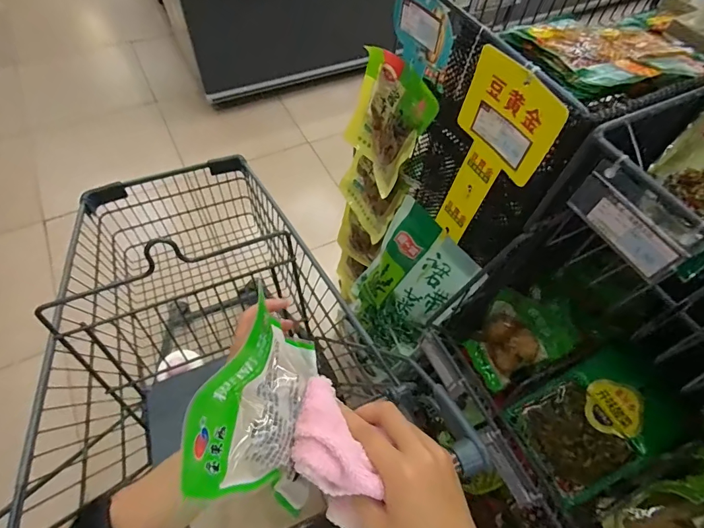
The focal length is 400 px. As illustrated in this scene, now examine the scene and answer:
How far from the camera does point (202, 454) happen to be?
238 mm

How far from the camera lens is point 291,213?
7.456ft

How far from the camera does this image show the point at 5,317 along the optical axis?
4.996 ft

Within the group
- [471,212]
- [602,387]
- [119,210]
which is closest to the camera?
[471,212]

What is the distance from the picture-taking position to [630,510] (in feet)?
1.879

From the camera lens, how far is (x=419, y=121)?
559mm

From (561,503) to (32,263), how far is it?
1.924 m

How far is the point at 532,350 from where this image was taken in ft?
2.096

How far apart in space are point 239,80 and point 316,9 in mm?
509

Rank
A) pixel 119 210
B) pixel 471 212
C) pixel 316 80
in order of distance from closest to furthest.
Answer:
pixel 471 212 → pixel 119 210 → pixel 316 80

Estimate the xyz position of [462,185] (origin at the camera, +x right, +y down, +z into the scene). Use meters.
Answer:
(0.143, -0.102, 0.519)

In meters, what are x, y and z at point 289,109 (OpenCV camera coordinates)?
(-0.327, -0.816, 2.097)

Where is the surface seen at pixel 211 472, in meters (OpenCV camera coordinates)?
(-0.086, 0.127, 0.242)

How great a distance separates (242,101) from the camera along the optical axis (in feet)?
6.800

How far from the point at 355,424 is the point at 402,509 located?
6.2 centimetres

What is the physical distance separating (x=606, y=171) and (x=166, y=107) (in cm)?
213.3

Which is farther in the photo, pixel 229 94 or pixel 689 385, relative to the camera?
pixel 229 94

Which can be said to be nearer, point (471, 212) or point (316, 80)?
point (471, 212)

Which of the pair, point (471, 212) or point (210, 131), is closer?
point (471, 212)

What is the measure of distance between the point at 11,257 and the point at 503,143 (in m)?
1.888

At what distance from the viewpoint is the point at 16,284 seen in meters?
1.559

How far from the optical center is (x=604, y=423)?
58.5cm

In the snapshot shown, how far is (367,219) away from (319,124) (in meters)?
1.471
